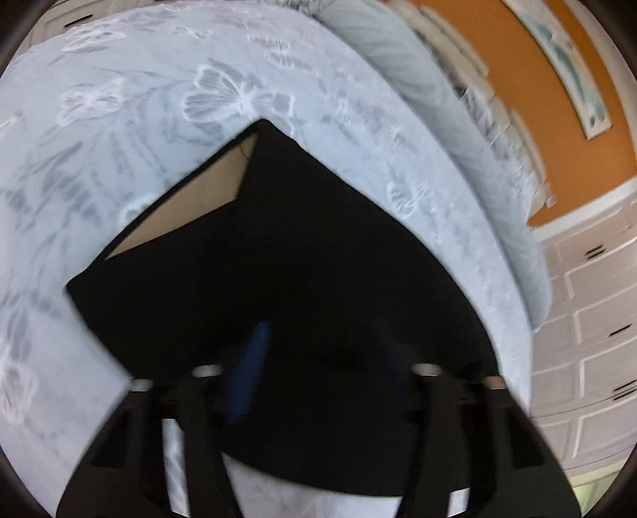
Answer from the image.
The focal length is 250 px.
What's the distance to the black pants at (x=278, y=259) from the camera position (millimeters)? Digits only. 159
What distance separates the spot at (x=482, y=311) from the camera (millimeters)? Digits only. 395
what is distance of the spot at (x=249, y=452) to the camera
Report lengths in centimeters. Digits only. 10.5
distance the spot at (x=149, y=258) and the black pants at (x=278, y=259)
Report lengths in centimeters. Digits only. 8.3
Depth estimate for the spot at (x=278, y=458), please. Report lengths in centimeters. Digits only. 11.0
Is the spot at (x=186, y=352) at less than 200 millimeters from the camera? Yep
